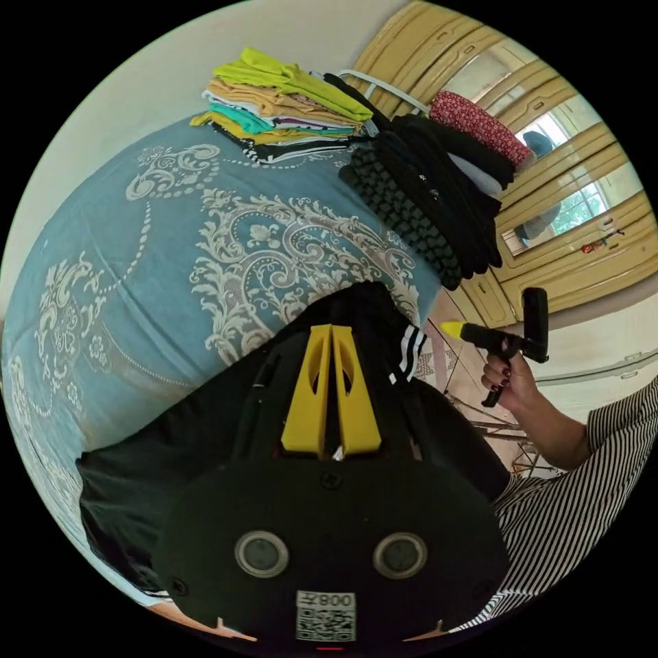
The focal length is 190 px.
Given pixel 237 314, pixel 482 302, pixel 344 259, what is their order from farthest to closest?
pixel 482 302
pixel 344 259
pixel 237 314

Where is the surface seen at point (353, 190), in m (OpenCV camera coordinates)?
(0.055, -0.369, 0.412)

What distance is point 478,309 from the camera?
1.289 m

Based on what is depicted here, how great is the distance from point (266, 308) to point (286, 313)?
33 millimetres

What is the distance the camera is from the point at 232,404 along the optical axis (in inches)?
8.47

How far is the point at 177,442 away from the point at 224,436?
0.225 feet

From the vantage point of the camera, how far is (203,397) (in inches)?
8.12

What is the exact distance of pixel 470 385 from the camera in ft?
4.580

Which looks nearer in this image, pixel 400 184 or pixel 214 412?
pixel 214 412

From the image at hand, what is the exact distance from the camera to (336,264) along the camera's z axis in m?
0.346

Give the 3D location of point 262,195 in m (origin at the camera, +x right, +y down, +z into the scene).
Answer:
(-0.144, -0.288, 0.322)

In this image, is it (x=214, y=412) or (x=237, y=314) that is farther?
(x=237, y=314)

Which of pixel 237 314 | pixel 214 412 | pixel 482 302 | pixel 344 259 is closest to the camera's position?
pixel 214 412

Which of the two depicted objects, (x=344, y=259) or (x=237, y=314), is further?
(x=344, y=259)

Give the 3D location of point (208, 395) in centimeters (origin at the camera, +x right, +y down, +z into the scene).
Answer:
(-15.7, 7.8, 20.9)

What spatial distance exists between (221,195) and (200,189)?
57 mm

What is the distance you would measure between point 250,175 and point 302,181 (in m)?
0.122

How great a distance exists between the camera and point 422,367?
45.93 inches

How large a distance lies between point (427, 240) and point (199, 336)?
1.651ft

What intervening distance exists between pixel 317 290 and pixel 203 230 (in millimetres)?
238

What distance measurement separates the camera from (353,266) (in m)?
0.359

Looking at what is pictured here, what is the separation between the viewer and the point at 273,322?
0.946ft

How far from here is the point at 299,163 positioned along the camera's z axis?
37.5cm
